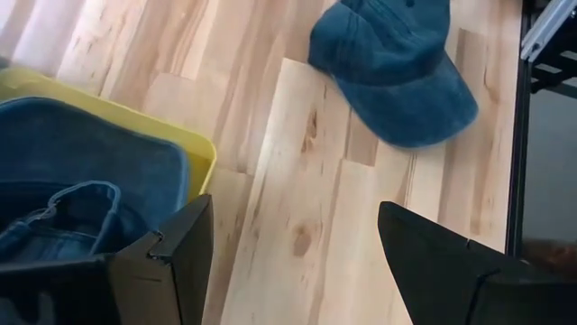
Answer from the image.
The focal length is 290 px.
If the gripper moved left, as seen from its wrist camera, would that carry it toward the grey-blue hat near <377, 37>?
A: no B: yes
A
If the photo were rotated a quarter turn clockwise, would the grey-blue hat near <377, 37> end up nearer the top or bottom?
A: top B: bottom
B
